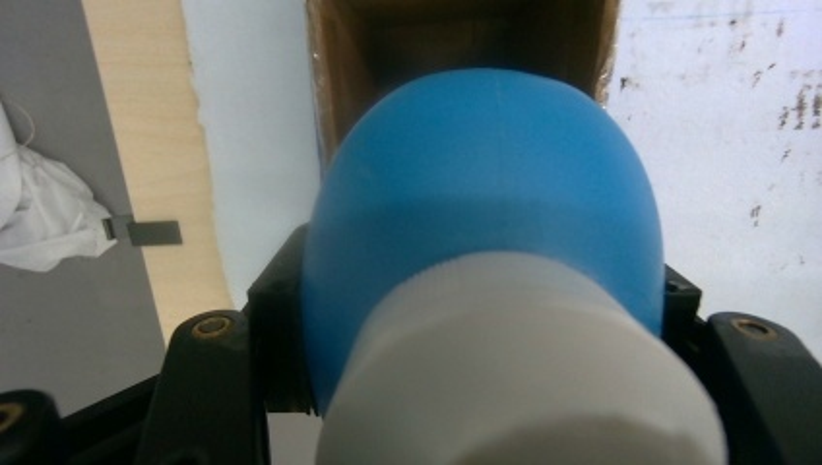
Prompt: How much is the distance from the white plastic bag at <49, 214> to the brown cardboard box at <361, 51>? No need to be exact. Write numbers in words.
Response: One thousand one hundred seventy-two millimetres.

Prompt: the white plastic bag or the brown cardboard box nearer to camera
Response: The brown cardboard box.

